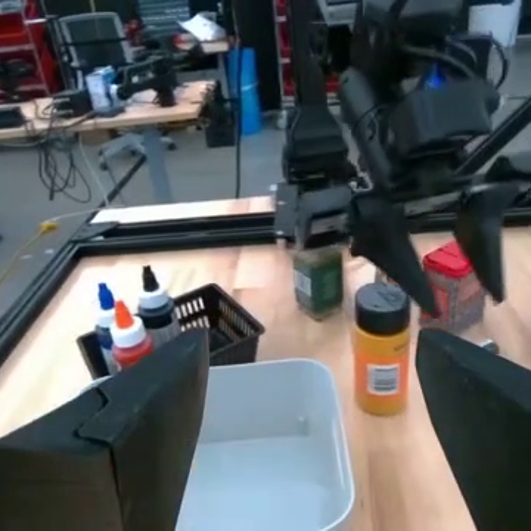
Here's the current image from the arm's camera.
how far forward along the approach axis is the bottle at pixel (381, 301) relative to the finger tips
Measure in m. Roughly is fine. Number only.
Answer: 0.24
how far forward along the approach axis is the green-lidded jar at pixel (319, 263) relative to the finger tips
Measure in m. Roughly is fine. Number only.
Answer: 0.38
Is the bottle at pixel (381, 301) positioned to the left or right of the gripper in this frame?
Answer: right
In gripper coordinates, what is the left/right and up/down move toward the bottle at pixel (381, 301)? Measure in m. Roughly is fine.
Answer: right by 0.07, then down by 0.09
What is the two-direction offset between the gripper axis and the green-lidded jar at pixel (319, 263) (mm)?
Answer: right by 38, then down by 111
